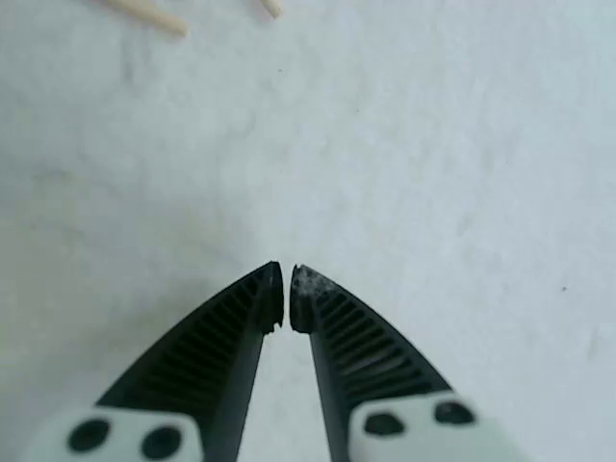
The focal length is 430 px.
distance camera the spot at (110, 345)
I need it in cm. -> 15.5 cm
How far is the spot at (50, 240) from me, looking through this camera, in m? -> 0.147 m
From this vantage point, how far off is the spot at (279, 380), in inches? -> 7.2 in
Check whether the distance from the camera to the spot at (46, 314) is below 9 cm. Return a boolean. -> false
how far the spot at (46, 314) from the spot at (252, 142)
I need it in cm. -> 9.5 cm
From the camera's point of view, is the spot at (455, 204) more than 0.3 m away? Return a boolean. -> false
